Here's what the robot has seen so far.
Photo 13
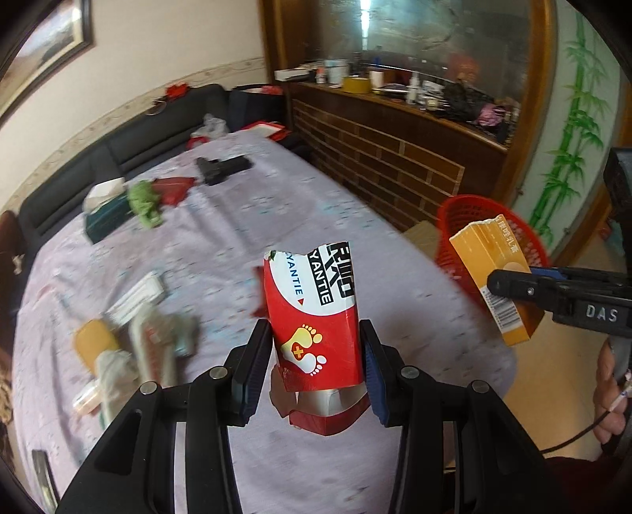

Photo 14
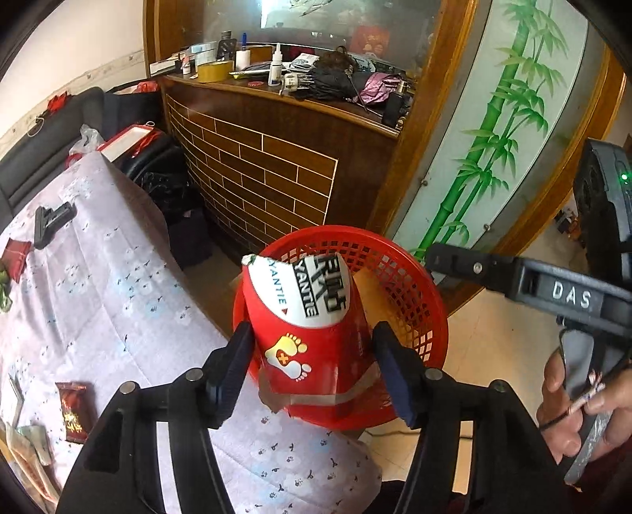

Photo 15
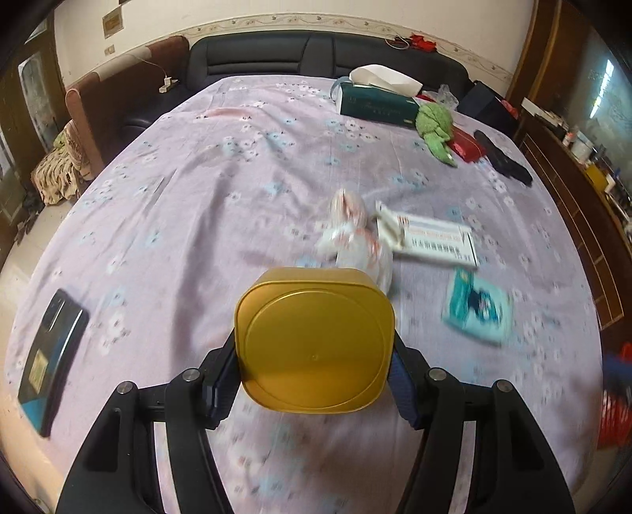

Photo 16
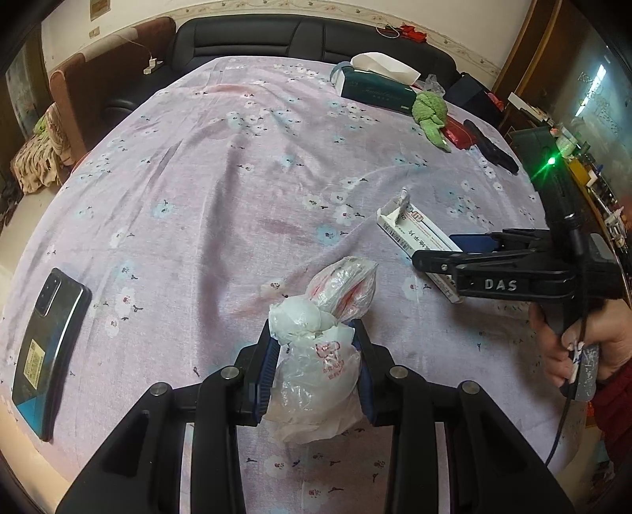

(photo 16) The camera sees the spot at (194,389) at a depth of 7.0 centimetres.
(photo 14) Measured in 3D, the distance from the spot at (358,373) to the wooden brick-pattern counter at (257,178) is 64.6 centimetres.
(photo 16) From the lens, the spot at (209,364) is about 13.6 centimetres away.
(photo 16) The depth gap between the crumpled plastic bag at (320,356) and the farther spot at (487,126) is 41.0 centimetres.
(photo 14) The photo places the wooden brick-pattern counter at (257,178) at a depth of 65.1 centimetres.
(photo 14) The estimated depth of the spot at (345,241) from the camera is 27.9 centimetres.
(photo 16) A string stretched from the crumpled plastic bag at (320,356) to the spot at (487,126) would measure 79.0 centimetres.
